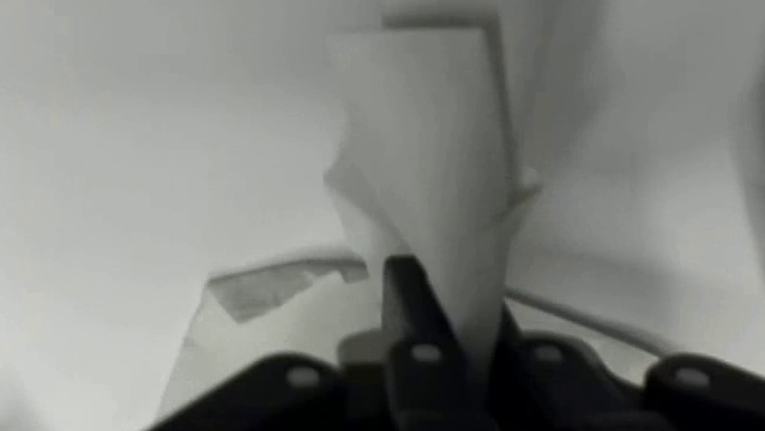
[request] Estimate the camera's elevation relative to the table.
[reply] 20.3 centimetres
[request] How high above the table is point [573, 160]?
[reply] 0.0 centimetres
